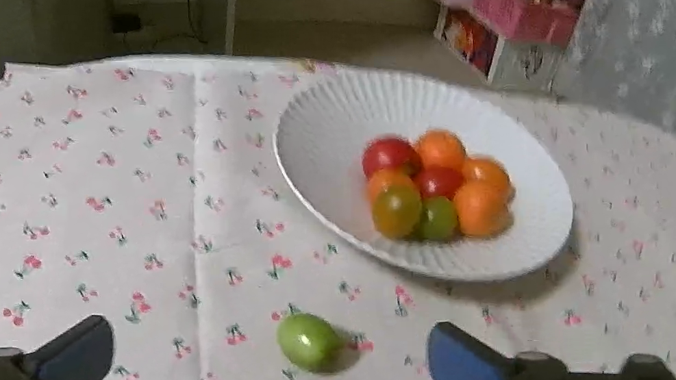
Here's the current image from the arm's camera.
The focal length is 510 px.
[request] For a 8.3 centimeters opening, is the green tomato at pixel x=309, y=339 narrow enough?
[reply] yep
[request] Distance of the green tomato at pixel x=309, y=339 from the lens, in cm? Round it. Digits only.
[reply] 24
